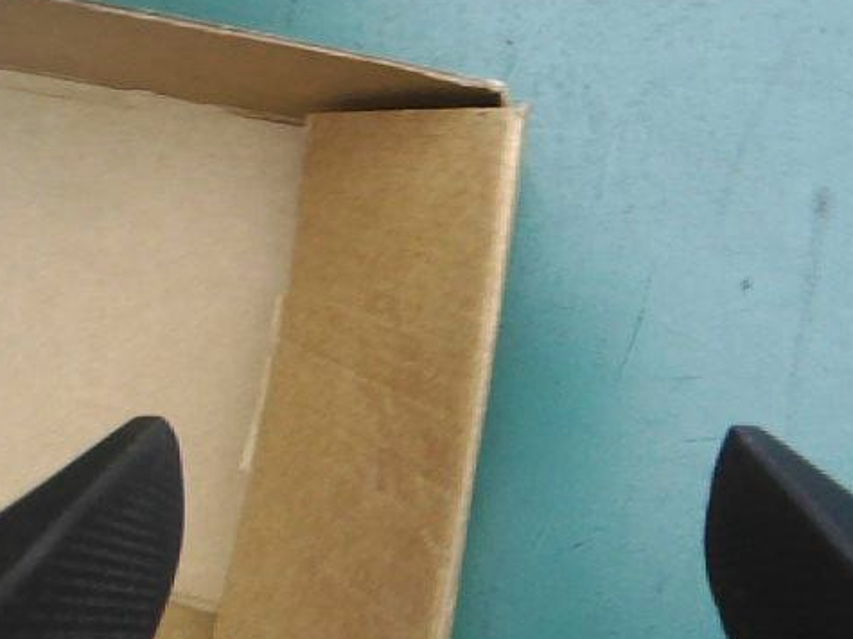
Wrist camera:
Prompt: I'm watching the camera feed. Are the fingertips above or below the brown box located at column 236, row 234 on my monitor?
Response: Below.

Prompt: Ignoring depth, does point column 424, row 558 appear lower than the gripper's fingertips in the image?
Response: Yes.

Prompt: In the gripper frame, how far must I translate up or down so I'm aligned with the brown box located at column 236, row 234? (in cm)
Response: 3.4 centimetres down.

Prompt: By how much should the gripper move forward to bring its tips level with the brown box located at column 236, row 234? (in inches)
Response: 7.8 inches.

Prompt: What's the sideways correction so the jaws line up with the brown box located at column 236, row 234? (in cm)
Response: 7.4 centimetres to the left.

